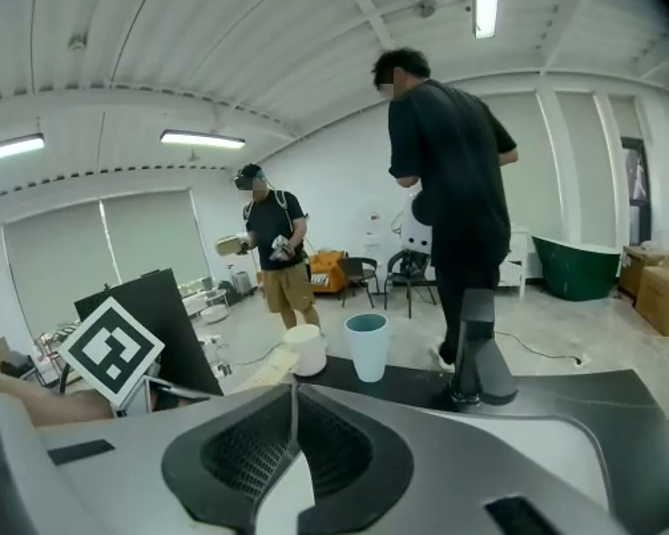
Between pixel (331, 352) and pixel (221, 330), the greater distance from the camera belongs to pixel (221, 330).
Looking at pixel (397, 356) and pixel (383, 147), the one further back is pixel (383, 147).
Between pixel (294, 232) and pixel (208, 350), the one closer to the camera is pixel (294, 232).
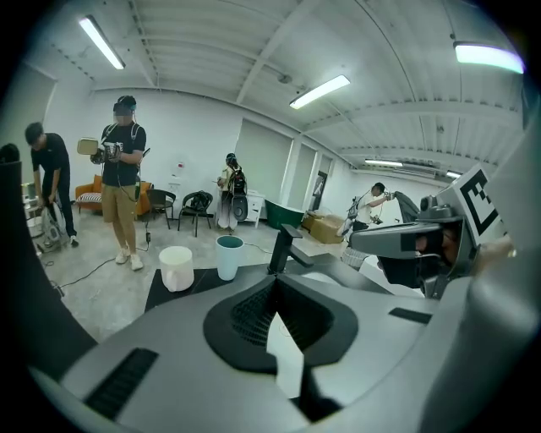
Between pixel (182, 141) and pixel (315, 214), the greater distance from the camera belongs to pixel (315, 214).
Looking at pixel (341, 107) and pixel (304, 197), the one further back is pixel (304, 197).
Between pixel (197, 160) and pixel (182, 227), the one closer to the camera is pixel (182, 227).
